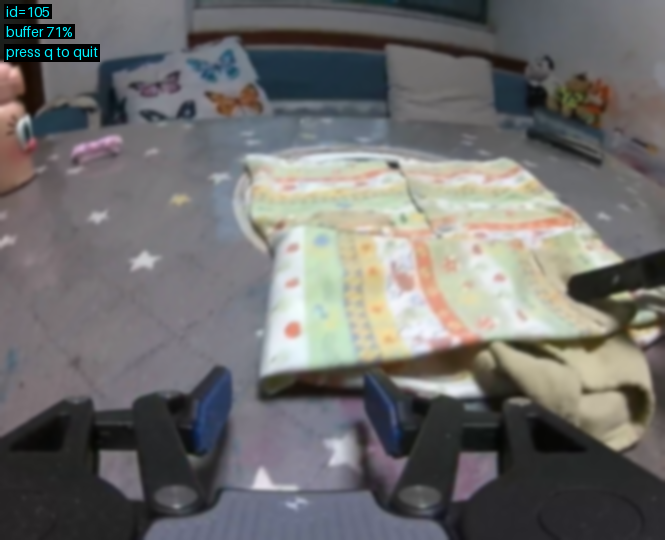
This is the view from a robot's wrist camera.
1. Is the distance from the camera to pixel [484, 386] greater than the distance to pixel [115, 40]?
no
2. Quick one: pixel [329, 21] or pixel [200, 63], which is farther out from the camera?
pixel [329, 21]
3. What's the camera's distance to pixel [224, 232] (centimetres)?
about 30.7 centimetres
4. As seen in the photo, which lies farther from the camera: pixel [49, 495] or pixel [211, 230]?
pixel [211, 230]
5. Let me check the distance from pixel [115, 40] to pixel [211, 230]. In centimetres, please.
about 194.1 centimetres
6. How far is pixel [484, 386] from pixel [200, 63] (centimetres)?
about 174.7 centimetres
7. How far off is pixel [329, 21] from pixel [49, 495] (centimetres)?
about 270.9 centimetres
